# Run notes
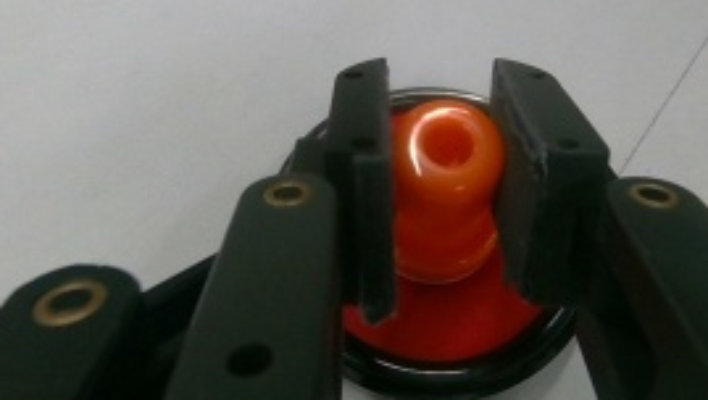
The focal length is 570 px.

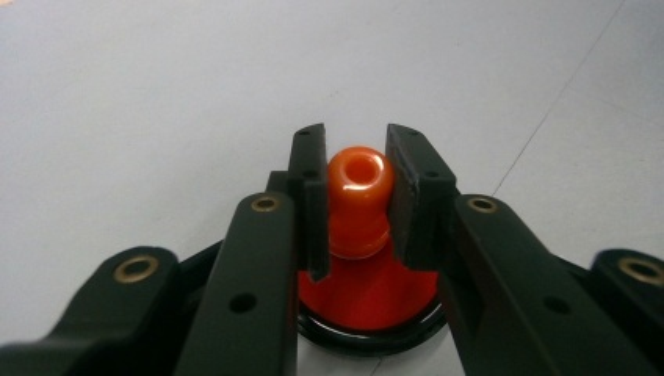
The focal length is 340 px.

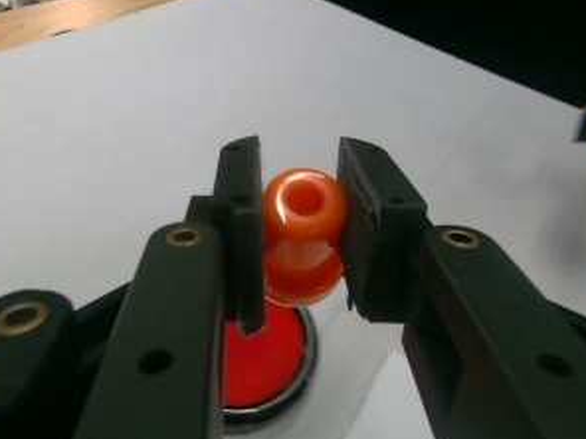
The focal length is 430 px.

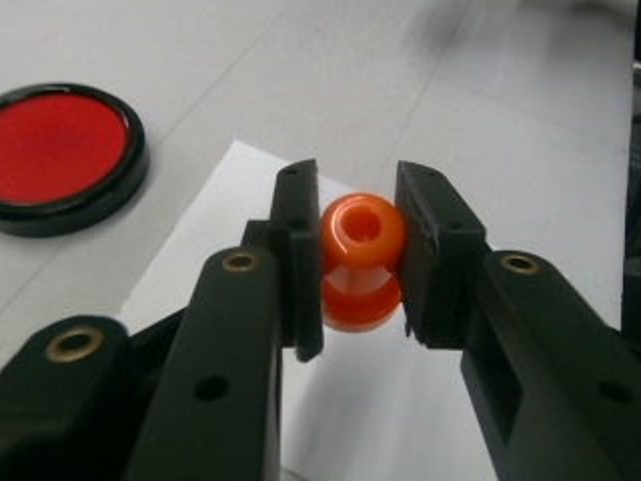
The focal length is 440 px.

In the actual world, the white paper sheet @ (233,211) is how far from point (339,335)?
64mm.
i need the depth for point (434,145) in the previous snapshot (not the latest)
318mm.
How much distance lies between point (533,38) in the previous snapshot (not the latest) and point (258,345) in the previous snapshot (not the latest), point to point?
471mm.
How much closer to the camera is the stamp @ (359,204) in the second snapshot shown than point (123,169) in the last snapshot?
68mm.
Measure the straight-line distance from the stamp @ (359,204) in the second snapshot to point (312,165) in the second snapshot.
20mm.
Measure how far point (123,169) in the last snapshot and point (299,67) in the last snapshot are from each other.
108mm.
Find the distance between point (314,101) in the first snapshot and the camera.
146mm.
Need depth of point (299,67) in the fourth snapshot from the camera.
224mm.
